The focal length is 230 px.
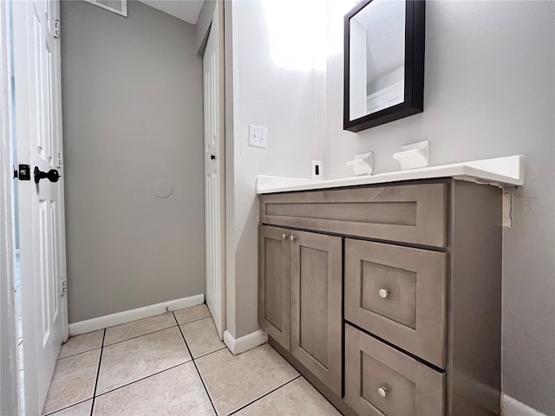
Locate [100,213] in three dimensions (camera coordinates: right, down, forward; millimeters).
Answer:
(-1139, 36, 1505)

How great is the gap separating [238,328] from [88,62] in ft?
6.01

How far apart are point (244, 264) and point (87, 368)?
88 cm

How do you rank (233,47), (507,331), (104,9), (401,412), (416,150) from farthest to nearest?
1. (104,9)
2. (233,47)
3. (416,150)
4. (507,331)
5. (401,412)

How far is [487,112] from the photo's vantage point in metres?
0.86

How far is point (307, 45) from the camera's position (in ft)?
4.91

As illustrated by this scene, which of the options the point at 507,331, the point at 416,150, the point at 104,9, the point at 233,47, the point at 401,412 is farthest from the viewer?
the point at 104,9

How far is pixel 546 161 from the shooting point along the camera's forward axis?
74 centimetres

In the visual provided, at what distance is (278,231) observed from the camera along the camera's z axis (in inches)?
44.8

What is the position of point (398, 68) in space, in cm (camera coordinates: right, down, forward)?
(57, -66, 110)

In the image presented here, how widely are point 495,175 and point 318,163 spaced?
3.19 ft

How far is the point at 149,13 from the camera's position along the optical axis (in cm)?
165

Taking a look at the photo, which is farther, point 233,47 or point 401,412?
point 233,47

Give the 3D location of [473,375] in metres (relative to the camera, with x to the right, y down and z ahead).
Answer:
(0.55, 0.47, 0.66)

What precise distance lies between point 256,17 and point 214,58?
0.32m

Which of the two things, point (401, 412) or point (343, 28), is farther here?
point (343, 28)

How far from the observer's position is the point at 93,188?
1.48 metres

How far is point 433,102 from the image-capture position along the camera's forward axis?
1022 mm

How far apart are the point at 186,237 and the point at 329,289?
131cm

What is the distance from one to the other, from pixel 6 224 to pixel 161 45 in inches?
64.6

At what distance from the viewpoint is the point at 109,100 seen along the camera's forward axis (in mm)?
1528

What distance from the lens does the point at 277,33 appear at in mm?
1380
